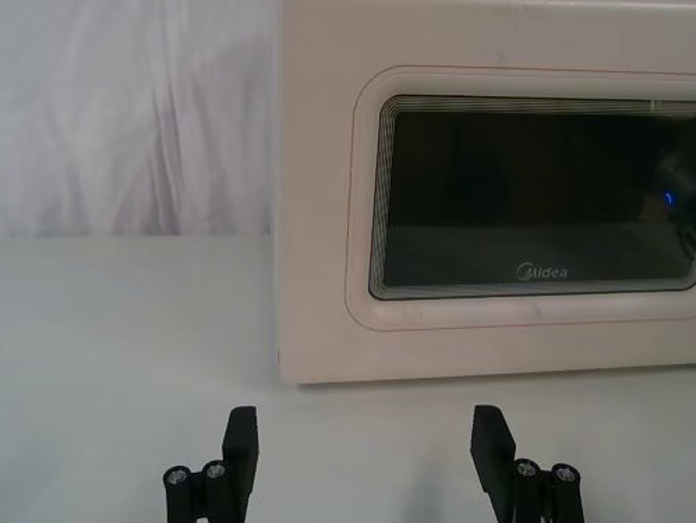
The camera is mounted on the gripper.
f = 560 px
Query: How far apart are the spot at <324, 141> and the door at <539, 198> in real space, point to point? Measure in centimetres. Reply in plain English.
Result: Around 13.8 centimeters, point to point.
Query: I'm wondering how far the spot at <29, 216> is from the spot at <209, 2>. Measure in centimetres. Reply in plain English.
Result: Estimated: 33.7 centimeters.
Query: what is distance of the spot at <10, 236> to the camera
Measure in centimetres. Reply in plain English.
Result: About 65.8 centimeters from the camera.
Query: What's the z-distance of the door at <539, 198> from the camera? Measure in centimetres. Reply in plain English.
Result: Maybe 33.6 centimeters.
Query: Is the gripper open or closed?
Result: Open
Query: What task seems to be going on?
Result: A robot gripper seems to be approaching a microwave, perhaps to open it.
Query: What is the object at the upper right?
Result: It is a pale pink Midea microwave with a dark window.
